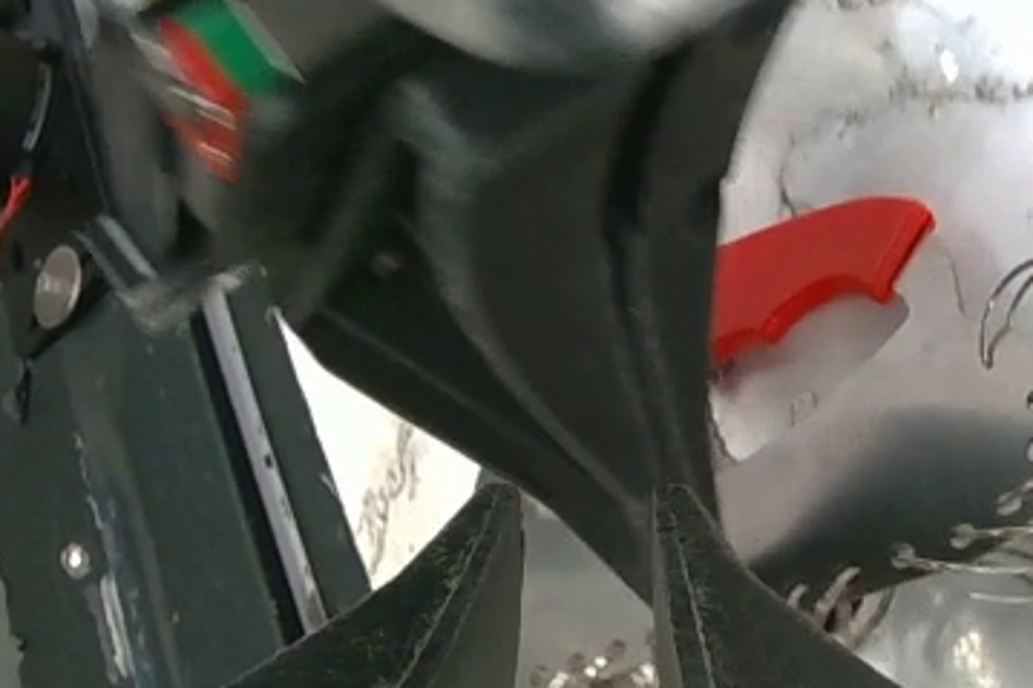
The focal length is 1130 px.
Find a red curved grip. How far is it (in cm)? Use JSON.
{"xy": [847, 249], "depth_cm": 22.0}
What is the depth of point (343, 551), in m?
0.31
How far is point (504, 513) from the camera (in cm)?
13.6
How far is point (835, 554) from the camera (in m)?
0.19
